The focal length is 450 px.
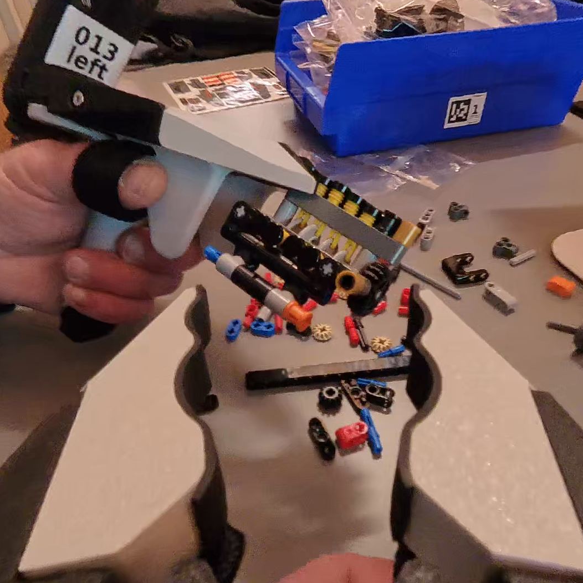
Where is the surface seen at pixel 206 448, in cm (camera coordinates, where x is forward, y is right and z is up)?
(7.6, -1.4, -2.8)

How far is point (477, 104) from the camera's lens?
461 millimetres

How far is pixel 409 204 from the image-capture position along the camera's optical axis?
38.8 cm

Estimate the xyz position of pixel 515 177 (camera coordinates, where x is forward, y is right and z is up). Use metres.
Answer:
(0.415, 0.208, 0.103)

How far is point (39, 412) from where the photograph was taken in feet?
0.79

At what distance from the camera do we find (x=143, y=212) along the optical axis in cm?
20.6

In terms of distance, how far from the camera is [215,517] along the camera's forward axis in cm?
7.4

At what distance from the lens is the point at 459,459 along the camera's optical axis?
7.2cm

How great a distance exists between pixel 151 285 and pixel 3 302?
106 mm

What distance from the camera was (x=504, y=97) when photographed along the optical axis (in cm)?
46.3

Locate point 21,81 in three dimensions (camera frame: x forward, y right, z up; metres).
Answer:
(0.234, -0.130, 0.100)

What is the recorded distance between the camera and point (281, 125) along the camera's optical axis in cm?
54.4

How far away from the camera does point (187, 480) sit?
7.0 cm
